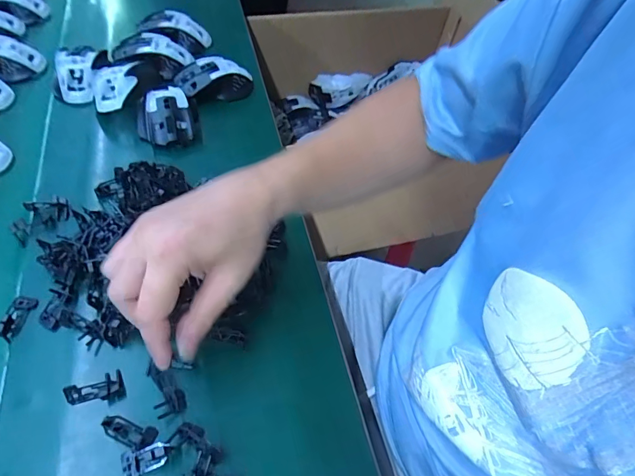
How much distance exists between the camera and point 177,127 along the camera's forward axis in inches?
20.11

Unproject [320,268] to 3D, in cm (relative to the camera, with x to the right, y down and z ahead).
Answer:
(0.2, 4.3, 55.9)

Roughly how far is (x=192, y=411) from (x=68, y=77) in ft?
1.602

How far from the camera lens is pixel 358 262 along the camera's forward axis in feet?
1.829

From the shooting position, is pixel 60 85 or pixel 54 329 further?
pixel 60 85

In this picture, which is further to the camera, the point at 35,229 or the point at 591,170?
the point at 35,229

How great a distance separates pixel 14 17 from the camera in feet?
2.133

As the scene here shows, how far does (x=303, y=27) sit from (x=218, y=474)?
2.713 ft

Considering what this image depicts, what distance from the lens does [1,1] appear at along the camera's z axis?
653 mm

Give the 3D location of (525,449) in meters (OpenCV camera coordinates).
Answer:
(0.145, 0.150, 0.290)

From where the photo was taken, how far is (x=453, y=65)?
338 mm

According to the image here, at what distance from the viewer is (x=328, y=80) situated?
0.891m

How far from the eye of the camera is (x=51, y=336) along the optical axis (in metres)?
0.343

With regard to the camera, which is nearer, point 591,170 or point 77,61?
point 591,170

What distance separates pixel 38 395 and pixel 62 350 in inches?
1.59

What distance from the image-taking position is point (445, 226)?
0.659m

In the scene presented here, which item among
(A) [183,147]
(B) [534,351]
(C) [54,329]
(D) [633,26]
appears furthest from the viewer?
(A) [183,147]

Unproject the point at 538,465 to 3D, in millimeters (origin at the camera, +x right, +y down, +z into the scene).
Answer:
(150, 157, 281)

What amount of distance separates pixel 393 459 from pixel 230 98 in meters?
0.509

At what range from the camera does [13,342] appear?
33.9 cm

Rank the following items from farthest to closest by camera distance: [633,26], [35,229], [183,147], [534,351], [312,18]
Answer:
1. [312,18]
2. [183,147]
3. [35,229]
4. [534,351]
5. [633,26]

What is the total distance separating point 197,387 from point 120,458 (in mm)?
79

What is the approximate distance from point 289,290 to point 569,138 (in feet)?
0.879
